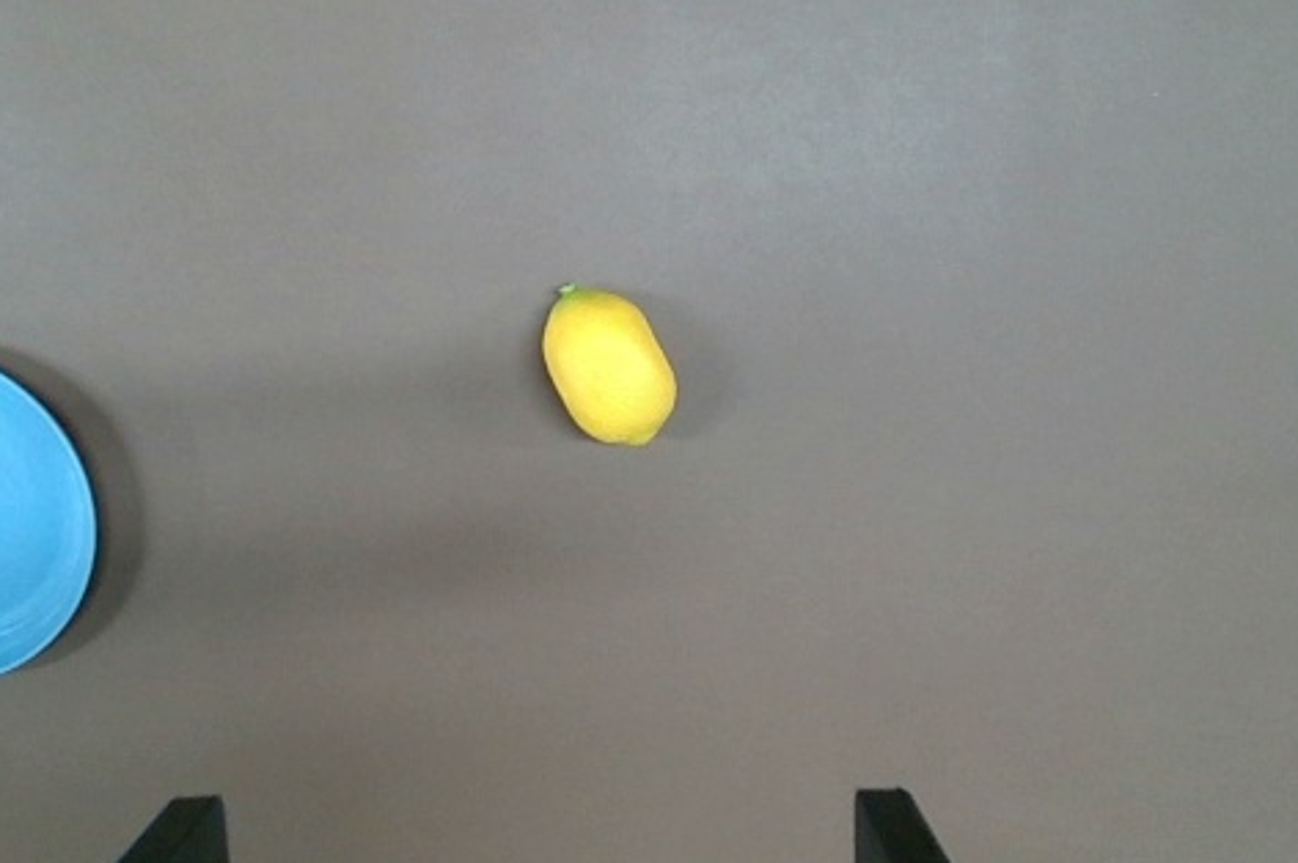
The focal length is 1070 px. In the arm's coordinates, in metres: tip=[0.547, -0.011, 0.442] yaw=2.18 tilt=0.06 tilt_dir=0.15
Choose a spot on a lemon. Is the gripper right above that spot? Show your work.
Lemon: pixel (611, 372)
Going straight down, the gripper lands at: (605, 407)
Gap right in the picture ≈ 0.003 m
Gap up in the picture ≈ 0.019 m
Picture right, in the arm's axes = (cos(yaw), sin(yaw)) = (cos(2.18), sin(2.18)) = (-0.572, 0.820)
Picture up, in the arm's axes = (-sin(yaw), cos(yaw)) = (-0.820, -0.572)
Move = gap right × picture right + gap up × picture up = 0.003 × (-0.572, 0.820) + 0.019 × (-0.820, -0.572) = (-0.017, -0.008) m
Target = tip + move = (0.547, -0.011) + (-0.017, -0.008) = (0.530, -0.019) m
Distance to move = √((-0.017)² + (-0.008)²) = 0.019 m
Lined up (within 0.02 m)? 0.019 < 0.02, so yes
